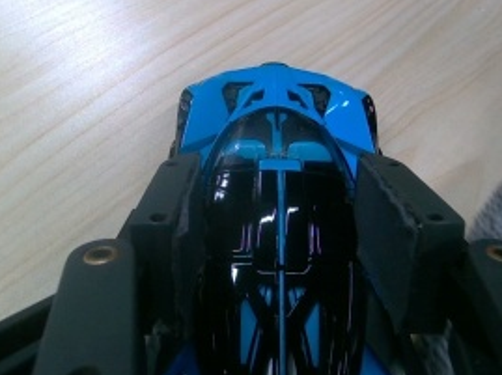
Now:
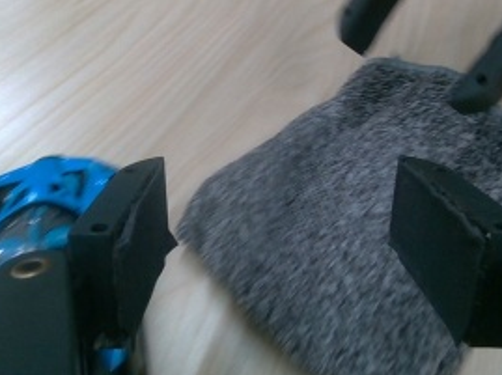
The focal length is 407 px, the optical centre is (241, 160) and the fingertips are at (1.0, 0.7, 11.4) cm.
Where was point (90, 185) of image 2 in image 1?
[334, 103]
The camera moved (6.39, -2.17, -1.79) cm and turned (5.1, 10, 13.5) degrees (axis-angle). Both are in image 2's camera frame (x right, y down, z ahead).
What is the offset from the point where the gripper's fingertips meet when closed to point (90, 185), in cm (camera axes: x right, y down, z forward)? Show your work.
Match in image 1: (334, 103)
Lens distortion: small
With the camera's turn undone = (334, 103) rotated by (-5.1, -10, -13.5) degrees = (250, 129)
Shift in x = 250 - 90 = 160 px
Pixels from centre = 250 - 241 = 9 px
Depth = (focal length * move right - pixels from centre * move ahead) / shift = (407 * 6.39 - 9 * (-1.79)) / 160 = (2600.73 - (-16.11)) / 160 = 2616.84 / 160 = 16.4 cm
Right of the camera = (x - centre x) * depth / focal length = (90 - 241) * 16.4 / 407 = -6.1 cm
Down from the camera = (y - centre y) * depth / focal length = (185 - 160) * 16.4 / 407 = 1.0 cm
Offset = (right, down, depth) - fingertips = (-6.1, 1.0, 16.4) - (1.0, 0.7, 11.4) = (-7.1, 0.3, 5.0) cm
Would closing now pinch that exact spot? no
